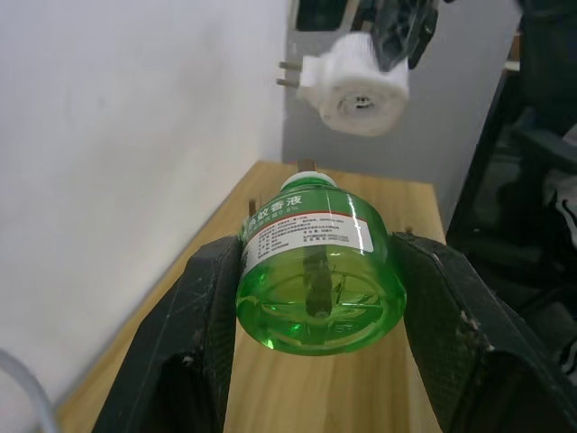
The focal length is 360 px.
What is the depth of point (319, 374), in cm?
32.7
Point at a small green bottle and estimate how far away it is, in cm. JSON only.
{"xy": [321, 292], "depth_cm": 8.3}
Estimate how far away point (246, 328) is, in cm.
9.1
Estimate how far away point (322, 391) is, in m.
0.313
